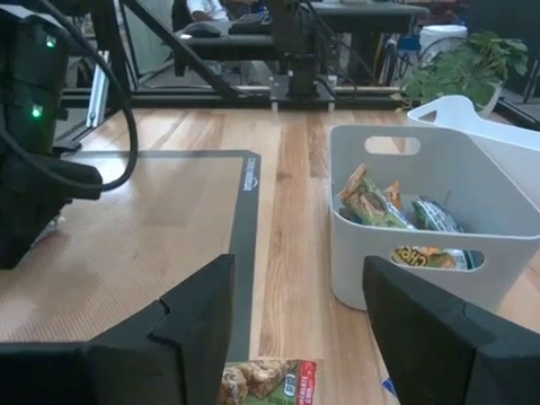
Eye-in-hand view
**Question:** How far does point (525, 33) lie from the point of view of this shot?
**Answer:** ~3572mm.

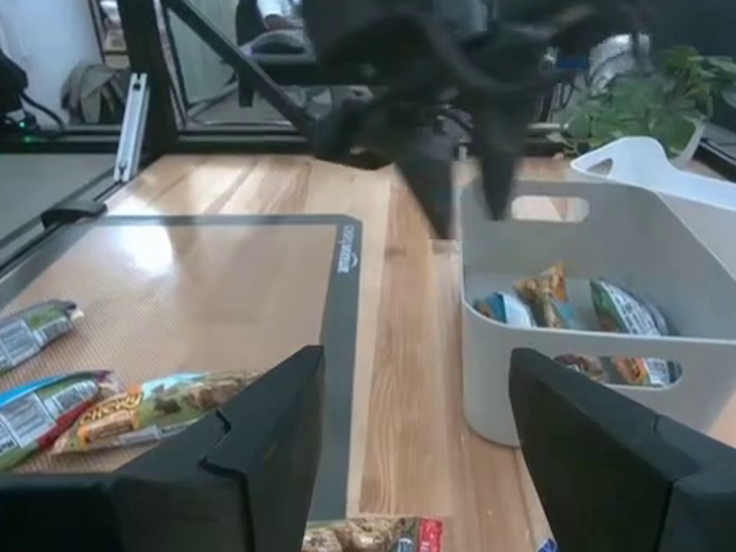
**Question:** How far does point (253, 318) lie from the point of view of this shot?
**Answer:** ~387mm.

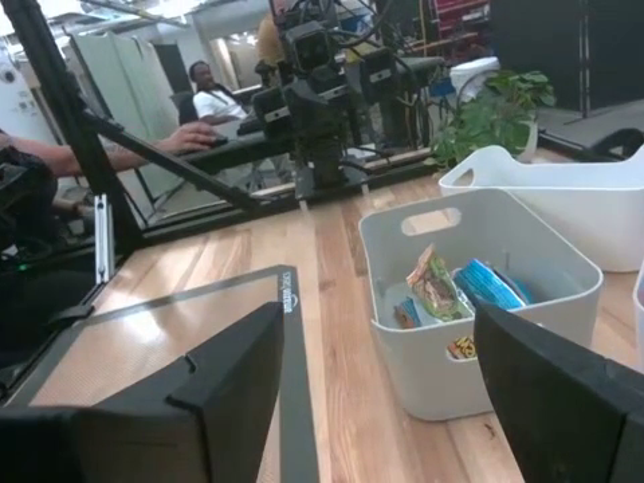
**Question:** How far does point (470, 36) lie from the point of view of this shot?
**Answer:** ~4379mm.

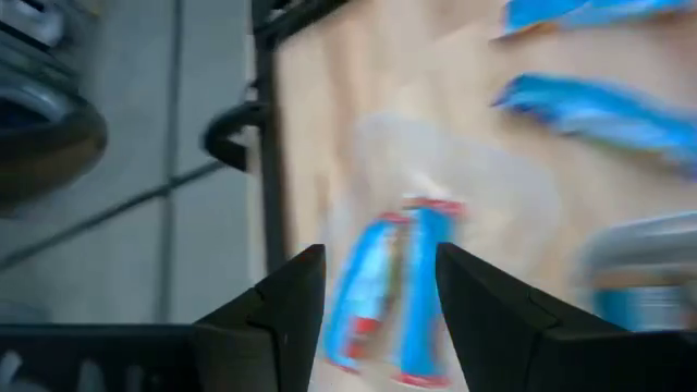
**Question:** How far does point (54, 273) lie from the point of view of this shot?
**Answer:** ~2310mm.

